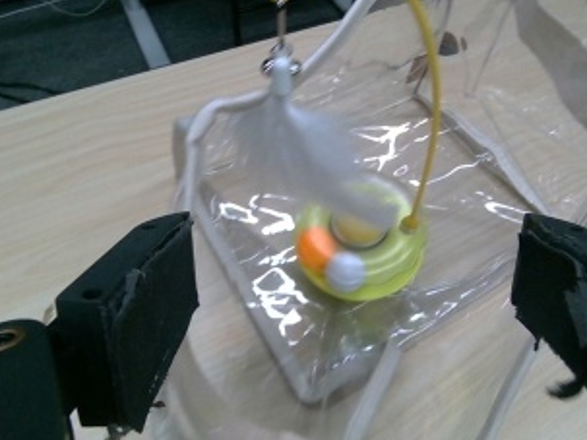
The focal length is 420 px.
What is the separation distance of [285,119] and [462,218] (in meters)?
0.225

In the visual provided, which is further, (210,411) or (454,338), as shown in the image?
(454,338)

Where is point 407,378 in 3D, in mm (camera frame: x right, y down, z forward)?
(74, 103, 268)

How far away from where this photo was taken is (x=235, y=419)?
25.6 cm

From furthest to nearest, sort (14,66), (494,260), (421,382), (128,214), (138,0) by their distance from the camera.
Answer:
(138,0), (14,66), (128,214), (494,260), (421,382)

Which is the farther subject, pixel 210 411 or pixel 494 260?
pixel 494 260

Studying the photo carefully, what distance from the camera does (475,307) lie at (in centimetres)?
29.3

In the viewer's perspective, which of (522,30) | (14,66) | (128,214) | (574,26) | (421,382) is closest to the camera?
(574,26)

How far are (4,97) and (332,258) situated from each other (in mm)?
1539

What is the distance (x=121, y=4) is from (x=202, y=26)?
0.376 metres

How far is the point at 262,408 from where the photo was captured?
0.260m

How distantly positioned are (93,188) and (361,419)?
26.9 centimetres

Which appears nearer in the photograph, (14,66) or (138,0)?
(14,66)

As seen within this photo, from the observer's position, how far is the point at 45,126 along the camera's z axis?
0.391 meters

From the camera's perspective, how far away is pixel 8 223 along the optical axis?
33.2 centimetres

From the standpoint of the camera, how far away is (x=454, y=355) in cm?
27.5

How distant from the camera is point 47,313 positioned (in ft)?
0.952

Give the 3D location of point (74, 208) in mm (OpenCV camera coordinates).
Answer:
(-171, -9, 340)

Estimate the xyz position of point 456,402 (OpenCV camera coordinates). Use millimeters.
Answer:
(103, 115, 260)

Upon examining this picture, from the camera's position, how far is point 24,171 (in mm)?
361

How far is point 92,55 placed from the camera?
1.521m

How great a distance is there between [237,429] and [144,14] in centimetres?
169.7

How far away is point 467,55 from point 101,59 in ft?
4.639
